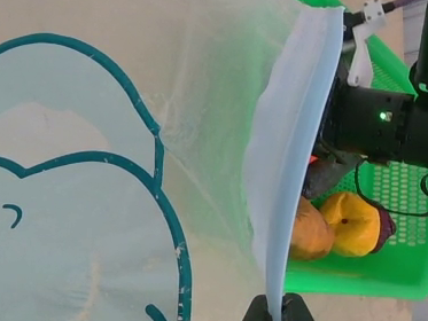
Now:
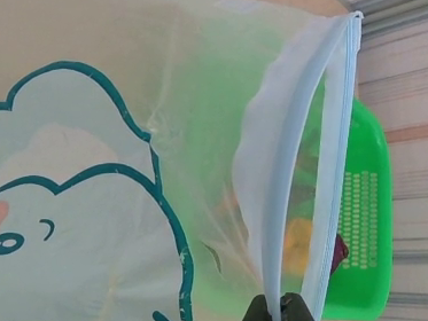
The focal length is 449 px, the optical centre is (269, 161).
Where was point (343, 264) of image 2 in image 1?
[390, 240]
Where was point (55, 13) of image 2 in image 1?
out of view
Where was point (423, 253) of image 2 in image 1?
out of view
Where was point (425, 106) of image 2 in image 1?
out of view
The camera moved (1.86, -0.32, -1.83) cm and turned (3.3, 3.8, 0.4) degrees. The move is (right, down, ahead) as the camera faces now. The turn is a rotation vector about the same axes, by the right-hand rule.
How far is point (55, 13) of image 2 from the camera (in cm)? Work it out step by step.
Match in image 1: out of view, so can't triangulate
Estimated depth: about 35.4 cm
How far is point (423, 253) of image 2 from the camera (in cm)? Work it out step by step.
Match in image 1: out of view, so can't triangulate
Estimated depth: about 78.0 cm
